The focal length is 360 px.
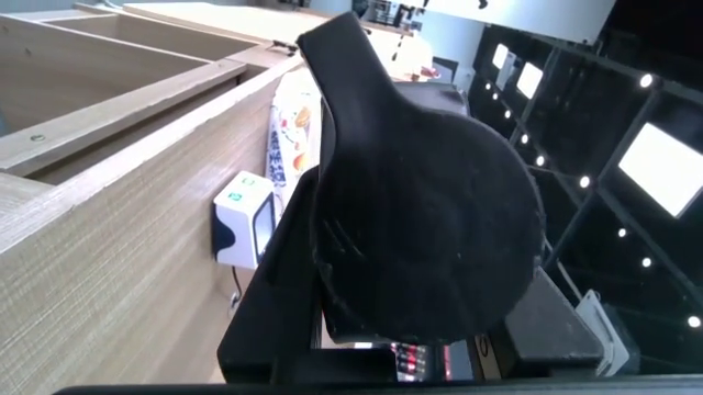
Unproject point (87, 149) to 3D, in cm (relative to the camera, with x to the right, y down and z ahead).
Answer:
(-28.2, -5.0, 38.3)

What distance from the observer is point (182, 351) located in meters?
0.52

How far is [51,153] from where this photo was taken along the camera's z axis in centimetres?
33.3

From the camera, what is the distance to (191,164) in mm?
408

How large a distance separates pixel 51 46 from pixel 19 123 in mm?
221

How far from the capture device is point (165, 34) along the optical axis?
3.234 ft

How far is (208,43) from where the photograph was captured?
986 millimetres

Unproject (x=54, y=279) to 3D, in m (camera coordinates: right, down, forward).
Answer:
(-0.206, 0.058, 0.248)

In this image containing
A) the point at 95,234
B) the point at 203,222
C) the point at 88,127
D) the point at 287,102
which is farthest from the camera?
the point at 287,102

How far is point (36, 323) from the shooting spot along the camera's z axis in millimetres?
243

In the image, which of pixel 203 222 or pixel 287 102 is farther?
pixel 287 102

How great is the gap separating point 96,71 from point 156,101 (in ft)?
1.41

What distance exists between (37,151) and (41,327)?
16.8cm

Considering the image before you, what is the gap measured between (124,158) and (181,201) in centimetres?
10.4

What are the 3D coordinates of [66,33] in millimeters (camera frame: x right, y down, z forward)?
(-583, -335, 734)

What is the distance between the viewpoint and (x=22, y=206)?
0.24 m

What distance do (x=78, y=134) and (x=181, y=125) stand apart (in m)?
0.10

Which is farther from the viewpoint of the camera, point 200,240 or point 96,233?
point 200,240

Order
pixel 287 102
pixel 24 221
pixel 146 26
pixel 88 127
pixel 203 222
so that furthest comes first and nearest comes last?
1. pixel 146 26
2. pixel 287 102
3. pixel 203 222
4. pixel 88 127
5. pixel 24 221

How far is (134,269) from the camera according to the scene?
345 millimetres

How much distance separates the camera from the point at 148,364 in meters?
0.42

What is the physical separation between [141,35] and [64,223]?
0.96 metres

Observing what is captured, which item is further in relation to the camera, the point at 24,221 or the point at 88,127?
the point at 88,127
